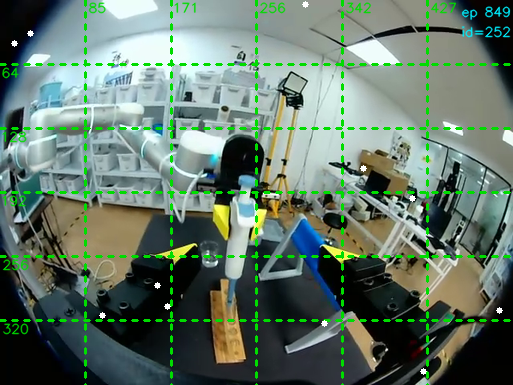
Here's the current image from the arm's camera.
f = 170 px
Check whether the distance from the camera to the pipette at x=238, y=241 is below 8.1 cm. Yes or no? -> no
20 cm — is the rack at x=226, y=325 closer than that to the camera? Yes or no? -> no
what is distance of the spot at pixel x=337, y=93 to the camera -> 236.7 cm
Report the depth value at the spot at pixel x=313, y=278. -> 55.9 cm
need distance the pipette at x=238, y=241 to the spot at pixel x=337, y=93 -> 306.4 cm
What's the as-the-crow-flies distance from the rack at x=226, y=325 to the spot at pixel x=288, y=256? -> 41.8 cm
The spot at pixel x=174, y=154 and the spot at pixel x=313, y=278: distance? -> 64.4 cm
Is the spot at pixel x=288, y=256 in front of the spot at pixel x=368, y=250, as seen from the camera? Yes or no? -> yes
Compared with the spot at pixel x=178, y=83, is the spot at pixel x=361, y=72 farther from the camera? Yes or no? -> yes
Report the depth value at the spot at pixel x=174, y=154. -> 43.6 cm
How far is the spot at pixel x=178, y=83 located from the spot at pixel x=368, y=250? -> 314.2 cm
